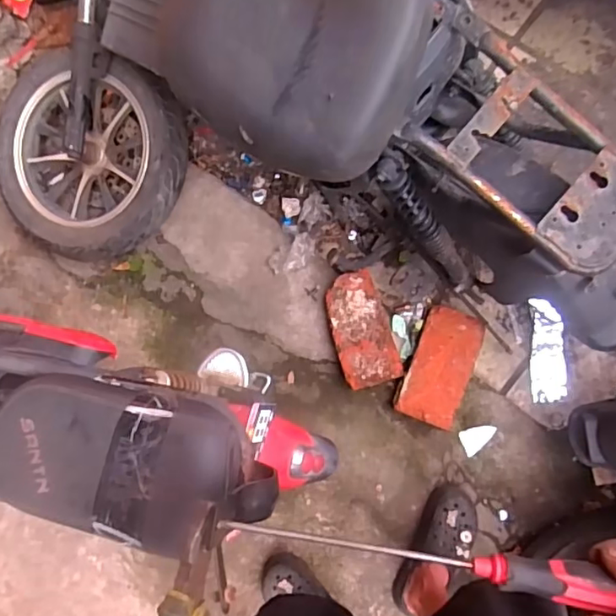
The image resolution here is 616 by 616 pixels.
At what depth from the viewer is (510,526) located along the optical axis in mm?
1201

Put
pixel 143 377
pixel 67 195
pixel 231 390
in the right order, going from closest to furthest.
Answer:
pixel 143 377
pixel 231 390
pixel 67 195

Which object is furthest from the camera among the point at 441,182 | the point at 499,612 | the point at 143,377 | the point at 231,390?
the point at 231,390

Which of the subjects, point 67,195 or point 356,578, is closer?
point 356,578

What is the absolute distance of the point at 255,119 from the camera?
30.03 inches

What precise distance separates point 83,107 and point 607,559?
3.921 ft

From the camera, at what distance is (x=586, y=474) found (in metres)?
1.22

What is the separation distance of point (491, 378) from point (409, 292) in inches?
11.02

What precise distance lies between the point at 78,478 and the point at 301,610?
35.1 cm

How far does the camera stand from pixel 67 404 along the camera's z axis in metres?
0.62

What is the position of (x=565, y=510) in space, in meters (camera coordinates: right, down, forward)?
(0.555, 0.437, 1.216)

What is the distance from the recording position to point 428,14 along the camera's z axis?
66.7 cm

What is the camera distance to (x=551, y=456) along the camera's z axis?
4.019 feet

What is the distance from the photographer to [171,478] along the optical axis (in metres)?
0.59

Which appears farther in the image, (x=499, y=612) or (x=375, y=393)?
(x=375, y=393)

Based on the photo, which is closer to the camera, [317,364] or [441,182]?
[441,182]

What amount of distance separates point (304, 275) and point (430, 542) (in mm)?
627

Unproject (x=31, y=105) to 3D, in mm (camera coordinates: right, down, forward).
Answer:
(-634, -463, 1294)

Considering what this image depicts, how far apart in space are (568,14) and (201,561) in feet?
5.08

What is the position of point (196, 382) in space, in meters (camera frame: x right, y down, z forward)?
(-0.179, 0.119, 0.902)

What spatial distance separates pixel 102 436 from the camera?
23.94 inches

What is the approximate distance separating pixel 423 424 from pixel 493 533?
0.879ft

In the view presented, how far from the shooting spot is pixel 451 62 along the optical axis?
2.844 ft
